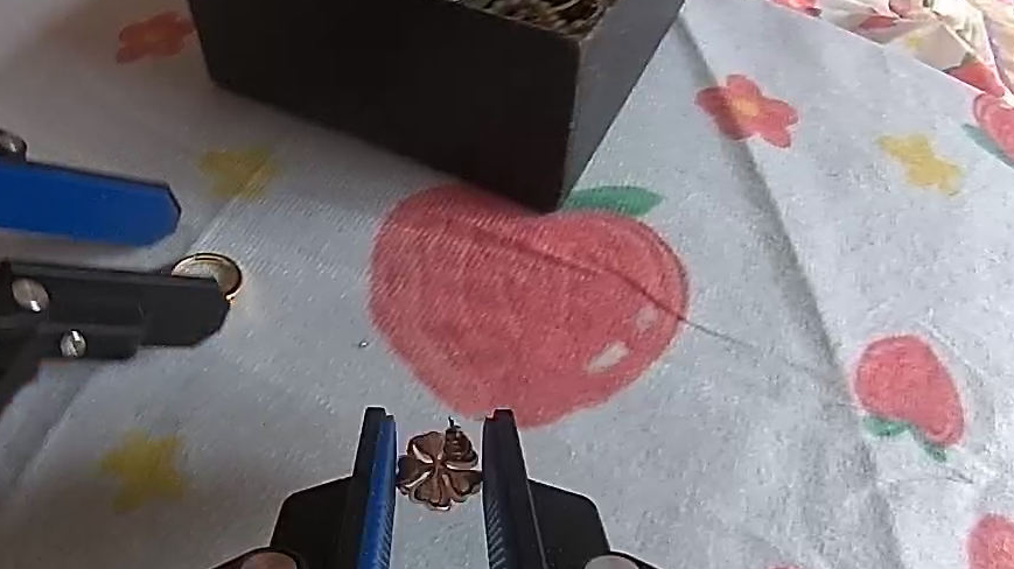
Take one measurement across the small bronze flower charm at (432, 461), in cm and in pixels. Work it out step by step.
Actual span: about 1.4 cm
Edge pixels: (417, 435), (457, 502)
Apparent span = sqrt((457 - 417)^2 + (502 - 435)^2) = 78 px
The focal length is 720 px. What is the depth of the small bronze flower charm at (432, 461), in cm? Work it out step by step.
Depth = focal length * actual span / apparent span = 720 * 1.4 / 78 = 12.9 cm
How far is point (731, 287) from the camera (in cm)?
17.4
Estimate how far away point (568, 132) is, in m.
0.166
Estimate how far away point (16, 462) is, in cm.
14.6
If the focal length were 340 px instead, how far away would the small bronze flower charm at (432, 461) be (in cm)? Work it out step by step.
Depth = focal length * actual span / apparent span = 340 * 1.4 / 78 = 6.1 cm
